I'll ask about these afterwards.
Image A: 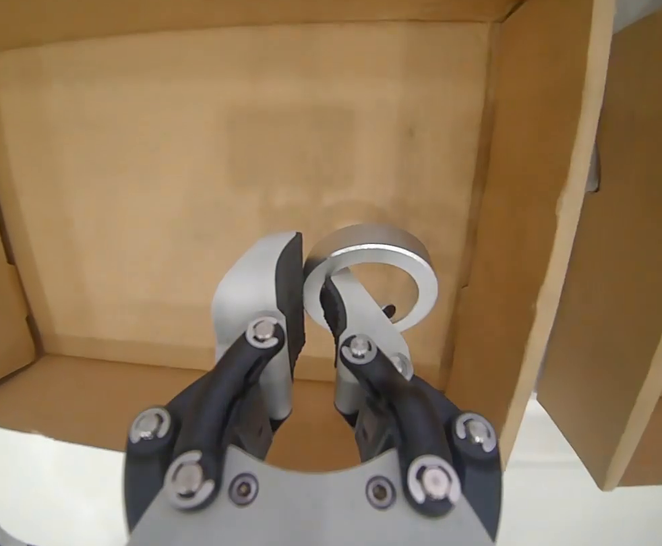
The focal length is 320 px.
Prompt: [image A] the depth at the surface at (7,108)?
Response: Around 16.6cm

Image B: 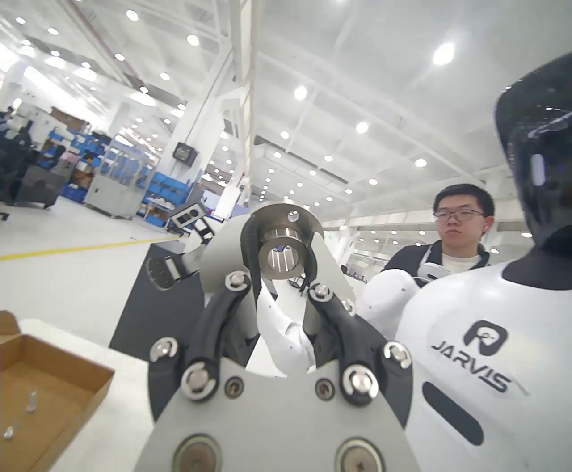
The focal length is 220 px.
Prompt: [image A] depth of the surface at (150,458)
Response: Around 6.3cm

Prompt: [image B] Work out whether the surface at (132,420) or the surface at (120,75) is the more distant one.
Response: The surface at (120,75)

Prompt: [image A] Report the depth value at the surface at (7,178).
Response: Around 18.0cm

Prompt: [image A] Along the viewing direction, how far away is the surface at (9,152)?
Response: Around 17.4cm

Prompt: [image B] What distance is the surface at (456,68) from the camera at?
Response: Around 315.7cm

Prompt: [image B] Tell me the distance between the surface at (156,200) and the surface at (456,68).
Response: Around 703.1cm

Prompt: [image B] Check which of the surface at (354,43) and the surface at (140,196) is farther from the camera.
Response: The surface at (140,196)

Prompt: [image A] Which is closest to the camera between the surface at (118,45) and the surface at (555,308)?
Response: The surface at (555,308)

